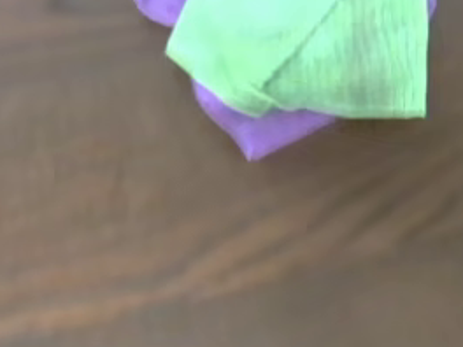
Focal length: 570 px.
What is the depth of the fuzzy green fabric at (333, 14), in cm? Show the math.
True size ≈ 17.3 cm
Endpoints: (183, 14), (427, 14)
Apparent size = 427 - 183 = 244 px
Distance from the camera = focal length · true size / apparent size = 570 · 17.3 / 244 = 40.4 cm
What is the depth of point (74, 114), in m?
0.407
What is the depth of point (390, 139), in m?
0.400
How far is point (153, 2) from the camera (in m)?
0.422
